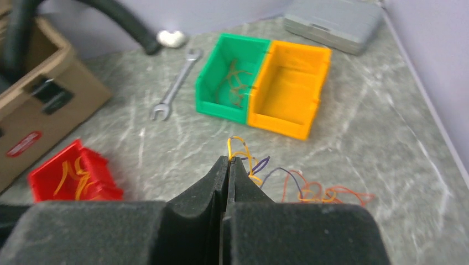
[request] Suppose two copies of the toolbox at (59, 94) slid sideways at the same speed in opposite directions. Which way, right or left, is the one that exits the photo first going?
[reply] left
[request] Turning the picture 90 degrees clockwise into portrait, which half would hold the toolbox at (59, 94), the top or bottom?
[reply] top
